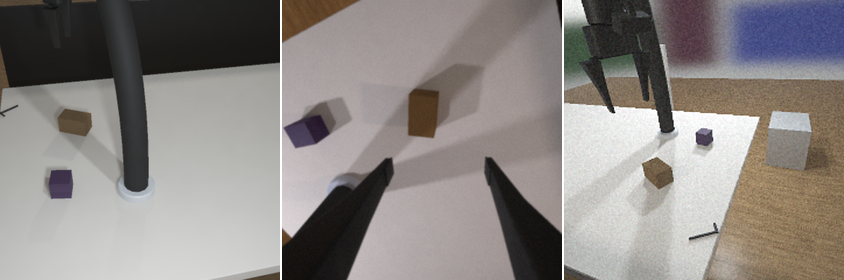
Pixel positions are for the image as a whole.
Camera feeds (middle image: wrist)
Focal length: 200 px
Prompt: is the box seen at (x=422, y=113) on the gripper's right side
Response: No.

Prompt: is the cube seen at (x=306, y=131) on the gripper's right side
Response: No.

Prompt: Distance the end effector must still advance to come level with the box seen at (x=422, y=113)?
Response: 7.8 in.

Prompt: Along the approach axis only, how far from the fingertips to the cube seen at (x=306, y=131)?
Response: I'd say 8.3 in.

